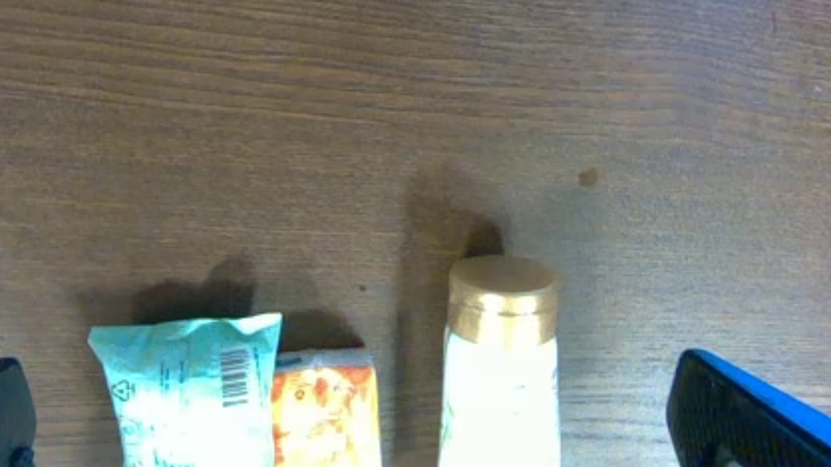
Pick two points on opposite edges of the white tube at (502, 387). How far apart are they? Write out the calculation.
True size ≈ 4.7 cm
Edge pixels: (443, 384), (558, 390)
Apparent size = √((558 − 443)² + (390 − 384)²) = 115 px
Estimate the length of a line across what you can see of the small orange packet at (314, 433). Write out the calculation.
True size ≈ 4.9 cm
Edge pixels: (273, 436), (380, 430)
Apparent size = √((380 − 273)² + (436 − 430)²) = 107 px
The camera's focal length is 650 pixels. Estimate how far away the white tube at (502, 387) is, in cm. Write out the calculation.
Depth = focal length × true size / apparent size = 650 × 4.7 / 115 = 26.6 cm
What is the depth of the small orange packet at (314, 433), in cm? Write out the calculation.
Depth = focal length × true size / apparent size = 650 × 4.9 / 107 = 29.8 cm
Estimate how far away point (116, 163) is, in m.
0.285
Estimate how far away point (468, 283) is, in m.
0.256
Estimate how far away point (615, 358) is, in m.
0.338
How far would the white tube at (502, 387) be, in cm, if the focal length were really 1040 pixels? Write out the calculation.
Depth = focal length × true size / apparent size = 1040 × 4.7 / 115 = 42.5 cm
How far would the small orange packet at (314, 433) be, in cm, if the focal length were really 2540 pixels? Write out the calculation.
Depth = focal length × true size / apparent size = 2540 × 4.9 / 107 = 116.3 cm
